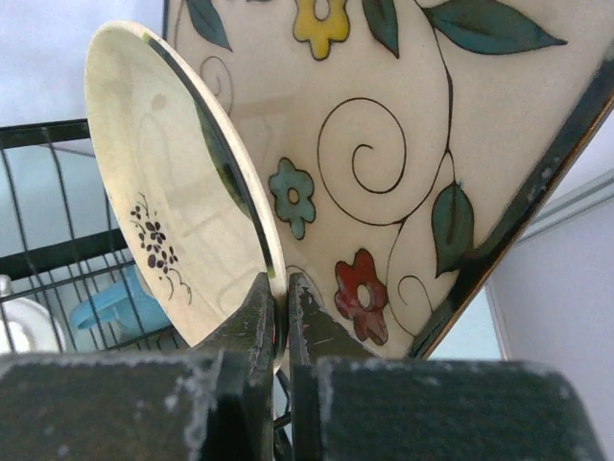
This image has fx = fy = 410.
When you look at this photo, can you tell me which of the two, pixel (x=270, y=110) or pixel (x=513, y=133), is positioned farther away from the camera that took it?
[A] pixel (x=270, y=110)
[B] pixel (x=513, y=133)
A

Which is closer to the camera if you compare pixel (x=509, y=410) and pixel (x=547, y=342)?
[A] pixel (x=509, y=410)
[B] pixel (x=547, y=342)
A

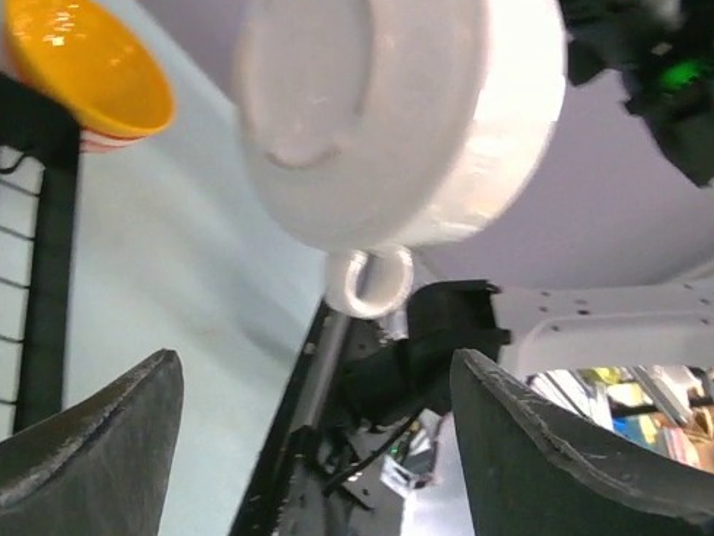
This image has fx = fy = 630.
When you look at this photo, can you tell me which of the two, pixel (x=60, y=364) or pixel (x=373, y=481), is positioned farther away from the camera that took it?
[A] pixel (x=60, y=364)
[B] pixel (x=373, y=481)
B

Which is closer to the camera if you compare pixel (x=121, y=63) and pixel (x=546, y=46)?
[A] pixel (x=546, y=46)
[B] pixel (x=121, y=63)
A

